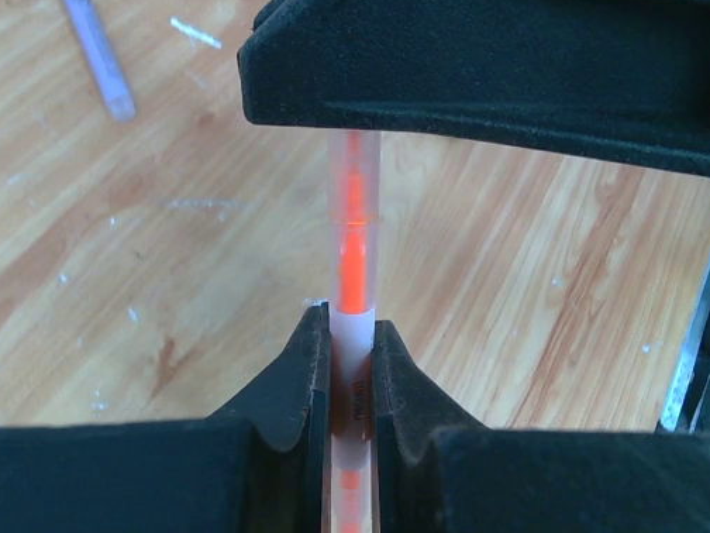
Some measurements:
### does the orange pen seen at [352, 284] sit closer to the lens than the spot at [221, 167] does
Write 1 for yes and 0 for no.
1

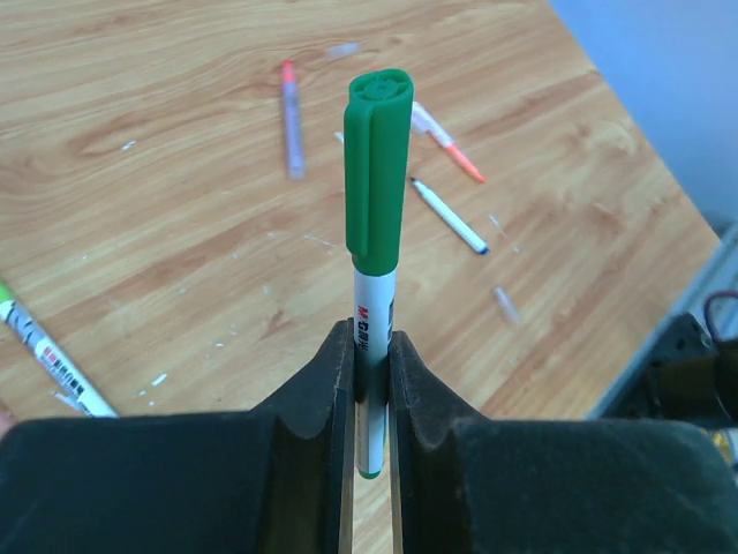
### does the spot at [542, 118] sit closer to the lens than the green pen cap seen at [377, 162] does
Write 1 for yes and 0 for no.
0

